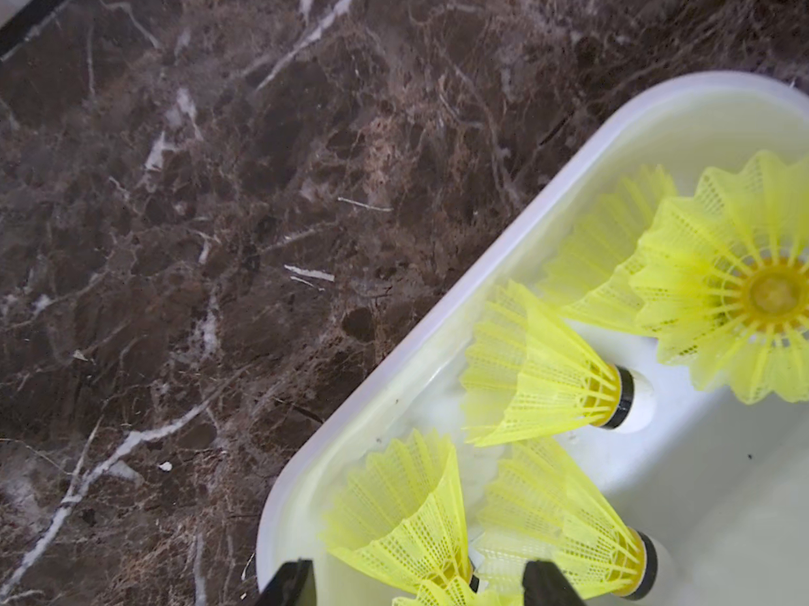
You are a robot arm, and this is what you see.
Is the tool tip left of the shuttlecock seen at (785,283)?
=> Yes
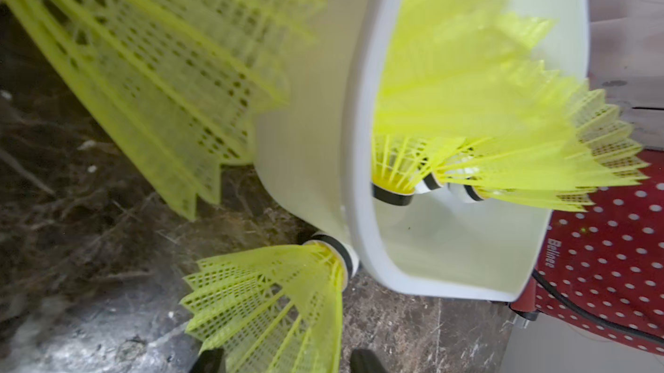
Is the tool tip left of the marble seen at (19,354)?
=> No
